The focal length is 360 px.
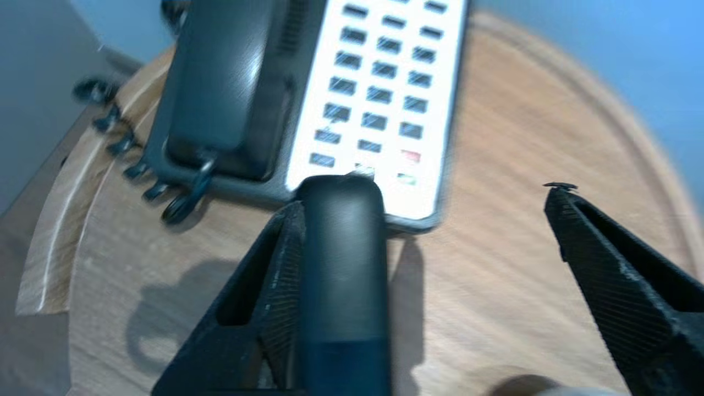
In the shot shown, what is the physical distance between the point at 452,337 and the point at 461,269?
0.128 feet

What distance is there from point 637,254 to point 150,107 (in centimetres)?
23.5

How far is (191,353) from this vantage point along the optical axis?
2.47 inches

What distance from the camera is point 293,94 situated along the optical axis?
0.614 feet

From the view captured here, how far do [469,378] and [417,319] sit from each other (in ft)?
0.144

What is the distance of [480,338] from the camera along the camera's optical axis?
0.674 feet

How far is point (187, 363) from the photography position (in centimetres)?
6.1

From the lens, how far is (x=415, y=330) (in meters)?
0.199

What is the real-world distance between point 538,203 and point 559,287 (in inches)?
2.15

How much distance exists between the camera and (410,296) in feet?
0.667

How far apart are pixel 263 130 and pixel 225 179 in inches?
1.24

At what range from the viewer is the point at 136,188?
0.639 ft

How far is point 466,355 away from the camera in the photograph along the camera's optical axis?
0.661 ft

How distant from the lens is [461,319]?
20.6 cm

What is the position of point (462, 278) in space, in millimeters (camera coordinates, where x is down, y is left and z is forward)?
(47, -64, 212)

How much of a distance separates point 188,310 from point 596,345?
241 millimetres

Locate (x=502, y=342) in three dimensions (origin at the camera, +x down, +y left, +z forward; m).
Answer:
(0.084, -0.087, 0.207)

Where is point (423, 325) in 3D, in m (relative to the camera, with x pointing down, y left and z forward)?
(0.071, -0.039, 0.201)
